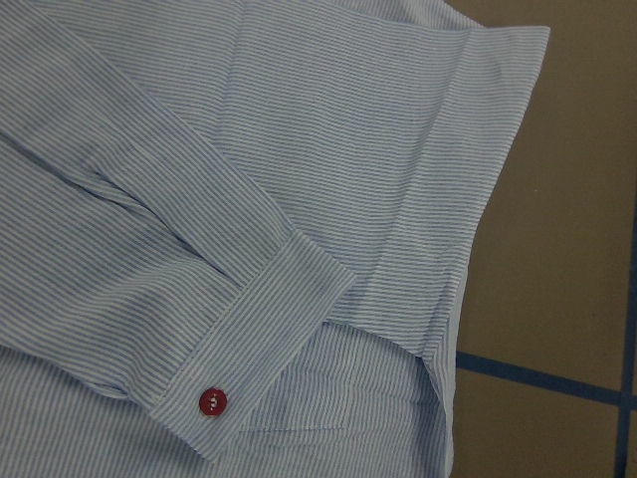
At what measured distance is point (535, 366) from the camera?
298 mm

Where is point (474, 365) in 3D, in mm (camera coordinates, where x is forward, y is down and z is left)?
(284, 76, -95)

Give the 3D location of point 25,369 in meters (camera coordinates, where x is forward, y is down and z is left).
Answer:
(0.212, 0.059, 0.135)

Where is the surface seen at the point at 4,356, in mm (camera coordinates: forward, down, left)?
(211, 52, 144)

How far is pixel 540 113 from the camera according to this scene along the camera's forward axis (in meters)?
0.335

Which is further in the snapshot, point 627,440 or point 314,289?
point 627,440

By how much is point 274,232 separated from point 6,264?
130mm

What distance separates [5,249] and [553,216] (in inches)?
12.95

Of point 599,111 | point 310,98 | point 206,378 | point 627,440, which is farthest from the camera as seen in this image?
point 599,111

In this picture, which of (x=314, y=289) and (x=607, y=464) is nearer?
(x=314, y=289)

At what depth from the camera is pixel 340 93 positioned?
29.0 cm

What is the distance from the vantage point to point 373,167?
0.941 feet

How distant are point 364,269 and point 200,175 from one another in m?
0.108

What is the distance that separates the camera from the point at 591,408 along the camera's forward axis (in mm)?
305

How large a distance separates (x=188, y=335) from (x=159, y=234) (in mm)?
56

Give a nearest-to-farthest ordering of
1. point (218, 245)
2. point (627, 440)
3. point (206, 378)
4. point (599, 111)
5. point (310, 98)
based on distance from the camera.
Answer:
point (206, 378) → point (218, 245) → point (310, 98) → point (627, 440) → point (599, 111)

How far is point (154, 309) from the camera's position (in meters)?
0.226

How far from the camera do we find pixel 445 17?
323 millimetres

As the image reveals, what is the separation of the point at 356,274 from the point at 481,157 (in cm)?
11.2

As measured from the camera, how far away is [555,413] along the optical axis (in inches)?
11.65

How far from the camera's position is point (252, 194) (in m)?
0.260

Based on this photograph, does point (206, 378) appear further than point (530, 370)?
No

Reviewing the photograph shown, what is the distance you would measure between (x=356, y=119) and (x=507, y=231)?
12.5 centimetres
